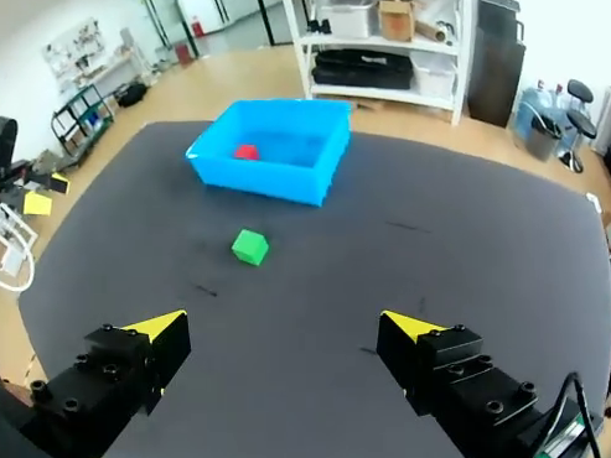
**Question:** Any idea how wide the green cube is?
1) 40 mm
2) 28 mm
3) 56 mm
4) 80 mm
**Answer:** 1

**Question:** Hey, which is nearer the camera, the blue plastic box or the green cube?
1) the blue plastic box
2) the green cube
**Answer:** 2

